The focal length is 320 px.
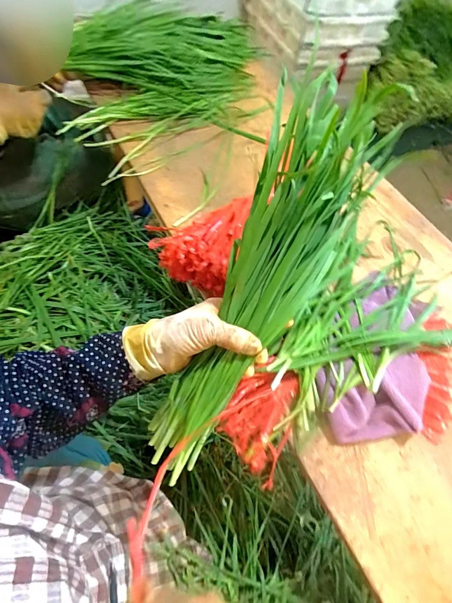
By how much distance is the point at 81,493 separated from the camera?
0.411 meters

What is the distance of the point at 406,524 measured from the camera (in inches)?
14.08

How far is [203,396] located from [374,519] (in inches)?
9.65

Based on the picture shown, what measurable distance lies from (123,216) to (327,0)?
135.0 cm

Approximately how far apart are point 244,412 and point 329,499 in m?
0.132

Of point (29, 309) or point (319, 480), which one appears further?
point (29, 309)

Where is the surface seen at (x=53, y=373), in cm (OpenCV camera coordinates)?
(-18.0, 7.5, 33.4)

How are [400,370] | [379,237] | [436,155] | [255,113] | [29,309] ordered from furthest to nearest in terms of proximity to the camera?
1. [436,155]
2. [255,113]
3. [29,309]
4. [379,237]
5. [400,370]

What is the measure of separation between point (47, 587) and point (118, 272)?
2.277 ft

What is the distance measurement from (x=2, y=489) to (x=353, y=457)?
0.356 m

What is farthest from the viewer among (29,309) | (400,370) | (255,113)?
(255,113)

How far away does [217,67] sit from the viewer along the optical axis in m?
0.795

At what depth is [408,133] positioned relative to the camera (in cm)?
211.2

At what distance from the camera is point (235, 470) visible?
66.7cm

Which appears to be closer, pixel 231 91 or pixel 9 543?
pixel 9 543

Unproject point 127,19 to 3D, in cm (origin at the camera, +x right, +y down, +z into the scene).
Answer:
(-20.2, -58.0, 66.0)

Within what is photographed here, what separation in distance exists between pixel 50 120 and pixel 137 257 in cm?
41.4

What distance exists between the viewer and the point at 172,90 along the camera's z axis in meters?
0.717

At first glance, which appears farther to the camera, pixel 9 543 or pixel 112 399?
pixel 112 399

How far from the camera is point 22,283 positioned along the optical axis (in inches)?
26.29

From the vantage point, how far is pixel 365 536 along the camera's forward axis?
34.7 cm

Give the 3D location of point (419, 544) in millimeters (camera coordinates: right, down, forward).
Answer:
(211, 264, 348)

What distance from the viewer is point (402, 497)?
0.371 meters
